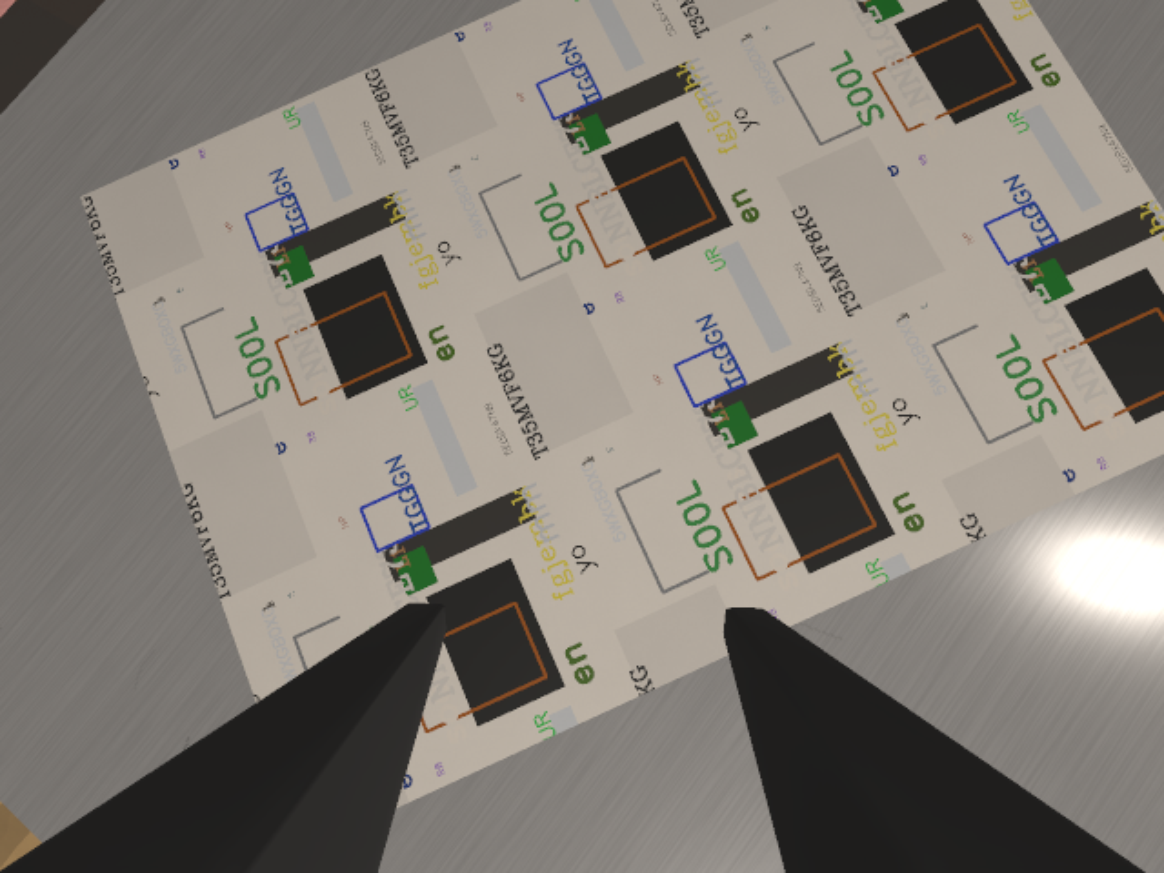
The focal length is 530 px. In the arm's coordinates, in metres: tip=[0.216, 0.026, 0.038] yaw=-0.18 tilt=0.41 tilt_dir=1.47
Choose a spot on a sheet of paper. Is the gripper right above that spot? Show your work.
Sheet of paper: at (635, 335)
Where the gripper would land: (592, 571)
Gap right in the picture ≈ 0.012 m
Gap up in the picture ≈ 0.068 m
Picture right, in the arm's axes = (cos(yaw), sin(yaw)) = (cos(-0.18), sin(-0.18)) = (0.984, -0.179)
Picture up, in the arm's axes = (-sin(yaw), cos(yaw)) = (0.179, 0.984)
Move = gap right × picture right + gap up × picture up = 0.012 × (0.984, -0.179) + 0.068 × (0.179, 0.984) = (0.024, 0.065) m
Target = tip + move = (0.216, 0.026) + (0.024, 0.065) = (0.240, 0.091) m
Distance to move = √(0.024² + 0.065²) = 0.069 m
Lined up (within 0.02 m)? 0.069 ≥ 0.02, so no
